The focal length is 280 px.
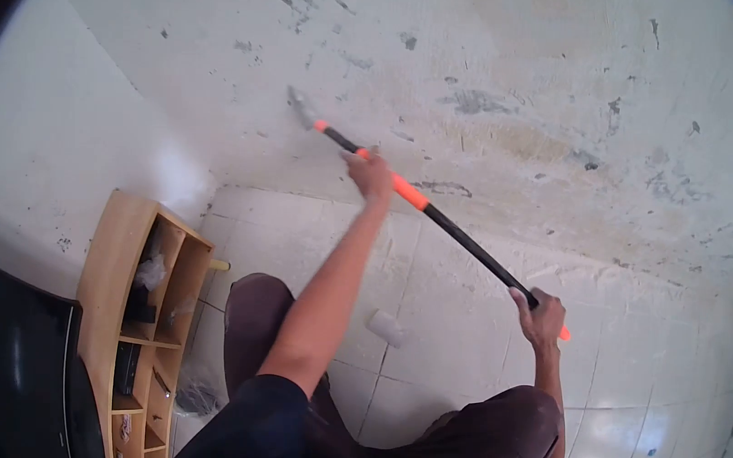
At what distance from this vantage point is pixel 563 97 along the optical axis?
0.950 ft

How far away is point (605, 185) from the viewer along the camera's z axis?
38.3 cm

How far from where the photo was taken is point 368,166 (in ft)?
1.48

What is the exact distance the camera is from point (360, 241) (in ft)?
1.36

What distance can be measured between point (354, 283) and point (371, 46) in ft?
1.12

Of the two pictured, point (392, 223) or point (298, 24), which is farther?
point (392, 223)

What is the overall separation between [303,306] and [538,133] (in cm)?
44.1

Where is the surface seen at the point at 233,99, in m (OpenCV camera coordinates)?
(-0.300, -0.291, 0.529)

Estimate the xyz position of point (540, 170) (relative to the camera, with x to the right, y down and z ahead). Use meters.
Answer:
(0.321, -0.113, 0.442)

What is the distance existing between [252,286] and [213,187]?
0.76m

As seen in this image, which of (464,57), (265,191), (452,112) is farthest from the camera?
(265,191)

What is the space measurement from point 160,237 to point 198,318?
339 mm

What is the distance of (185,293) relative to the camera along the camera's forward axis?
643 millimetres

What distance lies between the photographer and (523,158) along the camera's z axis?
1.424ft

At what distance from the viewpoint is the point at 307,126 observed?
1.744 ft

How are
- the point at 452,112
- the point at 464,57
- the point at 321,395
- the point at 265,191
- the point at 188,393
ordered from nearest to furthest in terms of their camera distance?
the point at 464,57 < the point at 321,395 < the point at 452,112 < the point at 188,393 < the point at 265,191

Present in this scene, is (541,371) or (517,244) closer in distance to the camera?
(541,371)

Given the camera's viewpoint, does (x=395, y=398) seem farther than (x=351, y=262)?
Yes

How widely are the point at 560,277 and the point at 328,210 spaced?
2.319 ft

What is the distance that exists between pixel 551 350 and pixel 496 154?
0.37 metres

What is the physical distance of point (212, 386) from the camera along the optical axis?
1.965 feet

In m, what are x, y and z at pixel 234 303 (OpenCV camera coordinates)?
(-0.193, 0.105, 0.365)

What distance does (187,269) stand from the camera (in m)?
0.64
